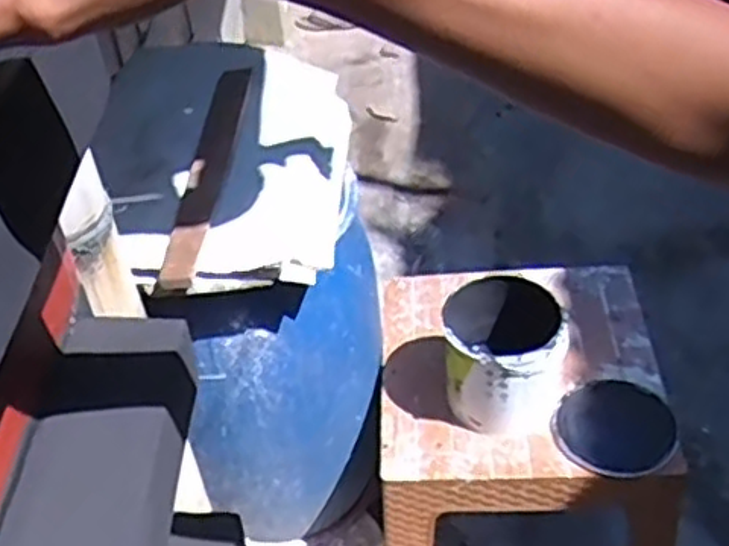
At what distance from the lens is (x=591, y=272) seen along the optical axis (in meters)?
1.632

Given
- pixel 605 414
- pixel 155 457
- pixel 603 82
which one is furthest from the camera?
pixel 605 414

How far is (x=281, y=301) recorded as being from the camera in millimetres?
1225

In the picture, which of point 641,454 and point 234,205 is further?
point 641,454

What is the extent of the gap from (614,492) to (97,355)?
0.943 m

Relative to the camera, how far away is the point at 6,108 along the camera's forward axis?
424mm

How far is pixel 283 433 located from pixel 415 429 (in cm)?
21.8

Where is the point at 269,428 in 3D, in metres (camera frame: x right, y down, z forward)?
(-0.149, 0.244, 1.348)

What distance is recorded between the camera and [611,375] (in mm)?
1485

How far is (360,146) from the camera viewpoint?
2775 mm

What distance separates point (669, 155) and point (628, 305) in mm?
1278

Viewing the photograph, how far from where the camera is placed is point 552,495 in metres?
1.371

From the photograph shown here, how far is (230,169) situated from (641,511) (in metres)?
0.823

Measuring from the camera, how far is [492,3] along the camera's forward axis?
1.058ft

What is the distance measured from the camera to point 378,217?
2.584 m

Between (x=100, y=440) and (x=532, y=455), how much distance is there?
2.979 ft

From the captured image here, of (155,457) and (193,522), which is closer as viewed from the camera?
(155,457)

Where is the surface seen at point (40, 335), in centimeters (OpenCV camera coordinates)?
(-23.9, 4.7, 62.8)

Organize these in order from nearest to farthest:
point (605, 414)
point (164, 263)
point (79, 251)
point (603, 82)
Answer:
point (603, 82) < point (79, 251) < point (164, 263) < point (605, 414)

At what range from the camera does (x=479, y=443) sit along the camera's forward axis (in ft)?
4.527

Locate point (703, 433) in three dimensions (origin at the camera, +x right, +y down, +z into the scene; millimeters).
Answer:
(759, 358, 1955)

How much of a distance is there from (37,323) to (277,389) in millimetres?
693

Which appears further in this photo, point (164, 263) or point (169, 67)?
point (169, 67)
